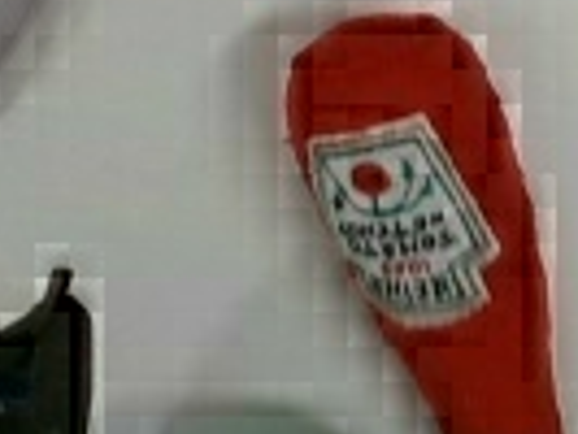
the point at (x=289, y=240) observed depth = 47.8 centimetres
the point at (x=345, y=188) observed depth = 42.9 centimetres
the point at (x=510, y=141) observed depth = 44.6 centimetres
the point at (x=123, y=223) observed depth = 46.7 centimetres
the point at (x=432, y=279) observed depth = 43.5 centimetres
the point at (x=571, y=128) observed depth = 48.7 centimetres
